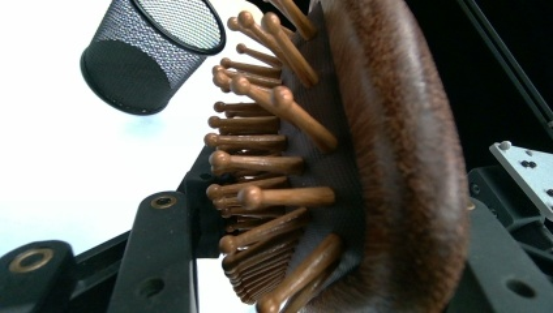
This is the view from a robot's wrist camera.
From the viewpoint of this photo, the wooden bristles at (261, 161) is 80 mm away.
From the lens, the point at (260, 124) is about 98 mm away.
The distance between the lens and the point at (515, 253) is 61 mm.
